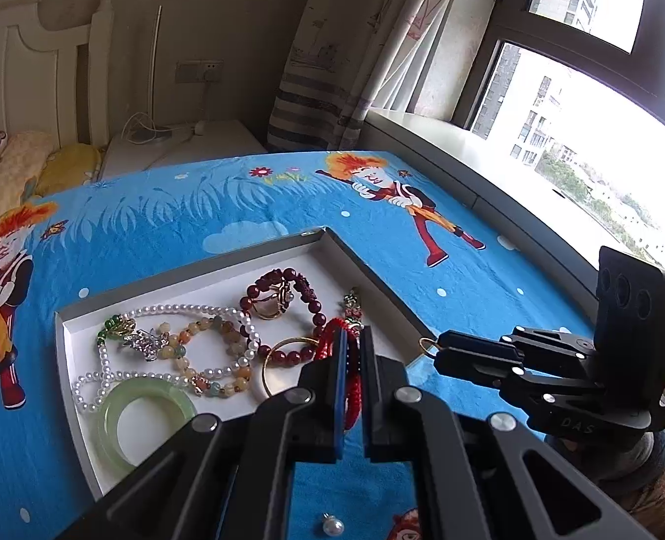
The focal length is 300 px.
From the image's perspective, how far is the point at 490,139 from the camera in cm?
89.5

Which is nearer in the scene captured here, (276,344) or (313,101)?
(276,344)

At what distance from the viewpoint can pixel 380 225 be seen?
41.4 centimetres

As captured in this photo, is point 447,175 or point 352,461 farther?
point 447,175

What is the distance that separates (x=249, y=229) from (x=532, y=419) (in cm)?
32.8

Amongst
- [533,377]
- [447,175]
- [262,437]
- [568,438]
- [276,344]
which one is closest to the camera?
[262,437]

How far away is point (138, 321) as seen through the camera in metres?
0.223

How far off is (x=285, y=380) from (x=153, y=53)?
40.94 inches

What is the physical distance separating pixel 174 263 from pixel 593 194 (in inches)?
40.60

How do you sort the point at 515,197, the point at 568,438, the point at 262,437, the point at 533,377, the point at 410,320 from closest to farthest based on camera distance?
the point at 262,437
the point at 568,438
the point at 533,377
the point at 410,320
the point at 515,197

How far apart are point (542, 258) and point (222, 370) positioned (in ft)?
1.690

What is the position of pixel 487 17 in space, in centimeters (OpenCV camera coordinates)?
(50.1, -84.7, 64.7)

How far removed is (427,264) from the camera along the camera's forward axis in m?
0.375

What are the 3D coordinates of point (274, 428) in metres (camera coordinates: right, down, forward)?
(-0.015, 0.038, 0.065)

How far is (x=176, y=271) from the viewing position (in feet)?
0.788

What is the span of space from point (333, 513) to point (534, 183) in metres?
0.800

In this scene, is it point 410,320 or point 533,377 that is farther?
point 410,320

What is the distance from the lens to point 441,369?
16.4 centimetres

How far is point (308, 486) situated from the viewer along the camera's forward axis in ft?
0.551

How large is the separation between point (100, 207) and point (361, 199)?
38.6 centimetres

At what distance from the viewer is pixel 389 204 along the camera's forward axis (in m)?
0.469

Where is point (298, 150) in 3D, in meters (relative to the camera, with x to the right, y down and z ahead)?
(-0.110, -0.375, 0.903)

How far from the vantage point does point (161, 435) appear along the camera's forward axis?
0.540 feet
